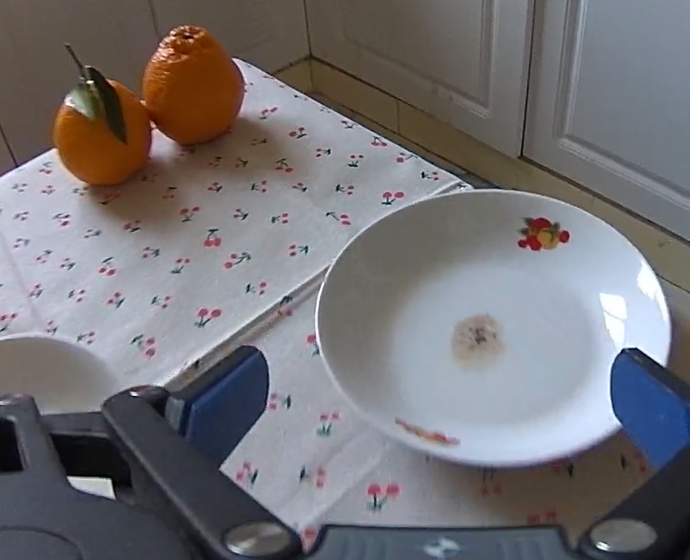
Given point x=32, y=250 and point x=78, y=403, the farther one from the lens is point x=32, y=250.
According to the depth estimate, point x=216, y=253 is 15.8 inches from the camera.
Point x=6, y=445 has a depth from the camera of 3.3 inches.
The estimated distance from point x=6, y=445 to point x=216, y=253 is 12.6 inches.
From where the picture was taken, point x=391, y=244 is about 13.7 inches away.
